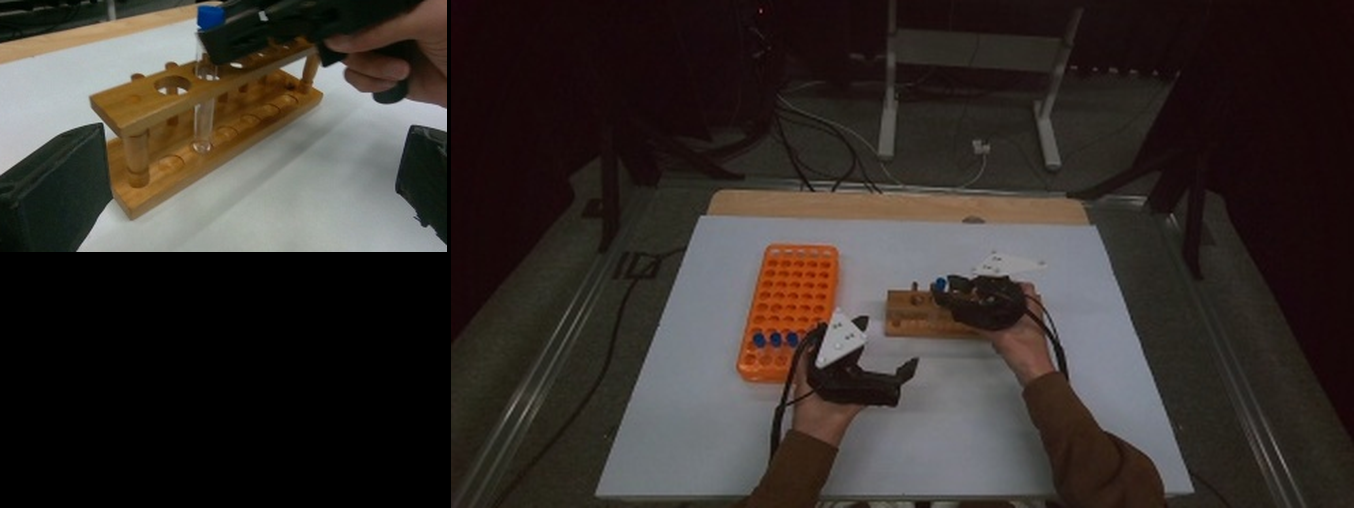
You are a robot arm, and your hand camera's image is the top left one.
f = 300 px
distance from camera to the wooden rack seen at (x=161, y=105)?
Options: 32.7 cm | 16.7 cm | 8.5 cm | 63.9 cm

16.7 cm

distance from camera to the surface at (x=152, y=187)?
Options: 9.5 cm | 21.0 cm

21.0 cm

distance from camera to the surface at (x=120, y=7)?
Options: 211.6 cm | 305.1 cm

211.6 cm

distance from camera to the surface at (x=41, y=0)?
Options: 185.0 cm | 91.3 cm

185.0 cm

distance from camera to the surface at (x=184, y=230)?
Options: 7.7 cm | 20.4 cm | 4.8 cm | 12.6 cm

20.4 cm

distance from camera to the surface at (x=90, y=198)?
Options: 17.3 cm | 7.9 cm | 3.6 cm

7.9 cm

